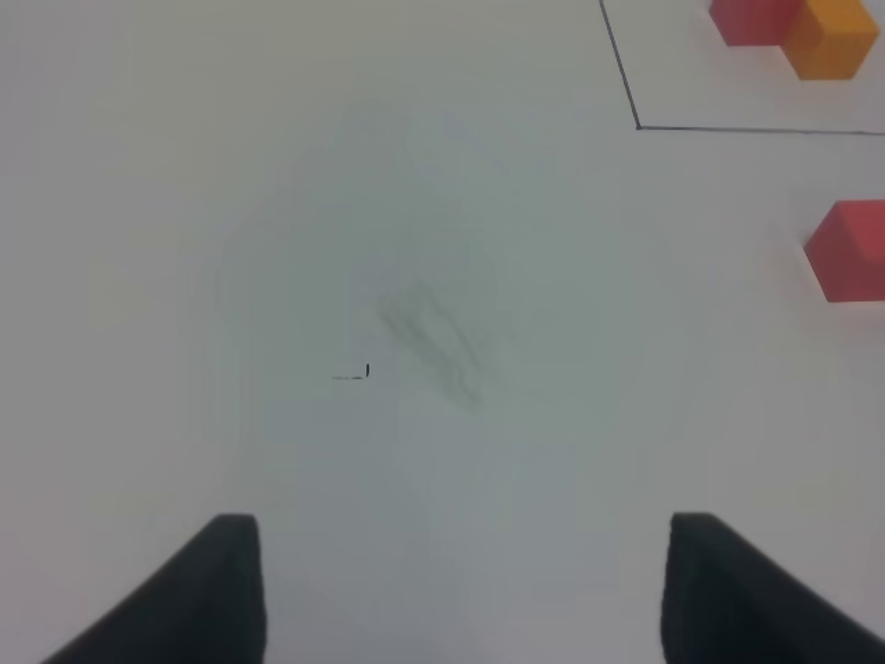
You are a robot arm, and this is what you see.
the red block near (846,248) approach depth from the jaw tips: 34.1 cm
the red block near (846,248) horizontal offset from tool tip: 21.5 cm right
